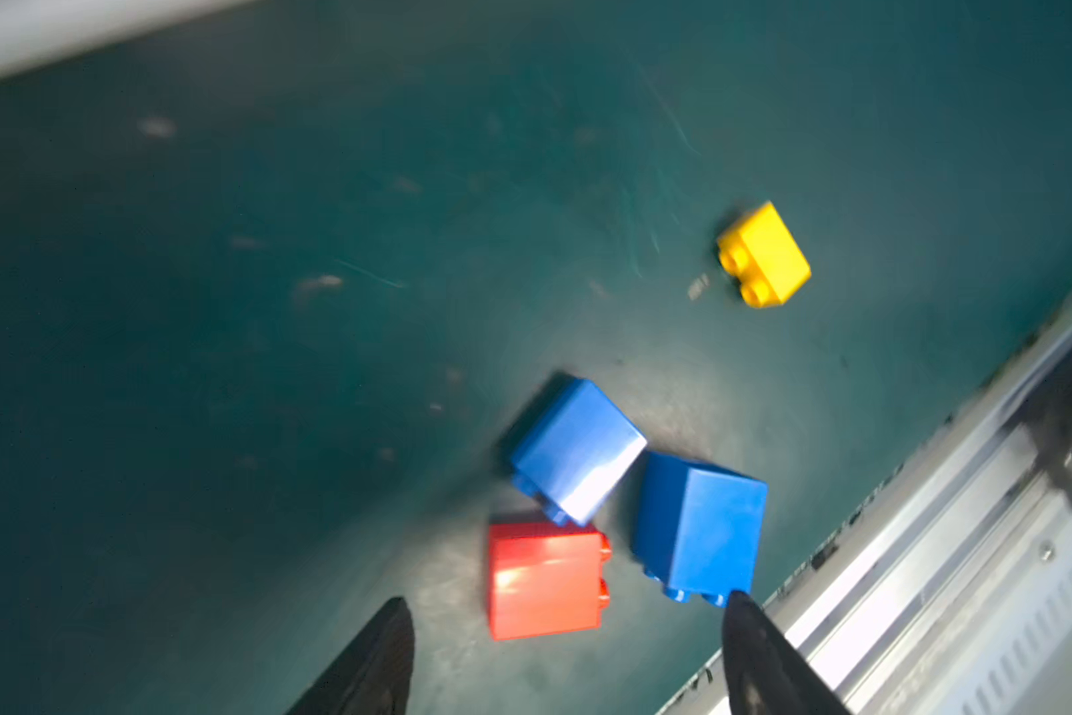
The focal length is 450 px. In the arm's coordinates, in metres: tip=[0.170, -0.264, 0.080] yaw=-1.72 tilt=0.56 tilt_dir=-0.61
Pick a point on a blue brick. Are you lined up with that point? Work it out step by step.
Blue brick: pixel (696, 541)
Where the gripper would land: (509, 495)
Offset right in the picture ~ 0.058 m
Offset up in the picture ~ -0.010 m
Picture right, in the arm's axes = (cos(yaw), sin(yaw)) = (cos(-1.72), sin(-1.72)) = (-0.149, -0.989)
Picture up, in the arm's axes = (-sin(yaw), cos(yaw)) = (0.989, -0.149)
Move = offset right * picture right + offset up * picture up = 0.058 * (-0.149, -0.989) + (-0.010) * (0.989, -0.149) = (-0.019, -0.056) m
New position = tip + move = (0.170, -0.264) + (-0.019, -0.056) = (0.151, -0.320) m
Distance to move = sqrt((-0.019)**2 + (-0.056)**2) = 0.059 m
Lined up (within 0.02 m)? 0.059 >= 0.02, so no
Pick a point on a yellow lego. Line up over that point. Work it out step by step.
Yellow lego: pixel (763, 257)
Where the gripper would land: (509, 495)
Offset right in the picture ~ 0.098 m
Offset up in the picture ~ 0.083 m
Picture right, in the arm's axes = (cos(yaw), sin(yaw)) = (cos(-1.72), sin(-1.72)) = (-0.149, -0.989)
Picture up, in the arm's axes = (-sin(yaw), cos(yaw)) = (0.989, -0.149)
Move = offset right * picture right + offset up * picture up = 0.098 * (-0.149, -0.989) + 0.083 * (0.989, -0.149) = (0.067, -0.109) m
New position = tip + move = (0.170, -0.264) + (0.067, -0.109) = (0.237, -0.373) m
Distance to move = sqrt(0.067**2 + (-0.109)**2) = 0.128 m
Already lined up (within 0.02 m)? 0.128 >= 0.02, so no
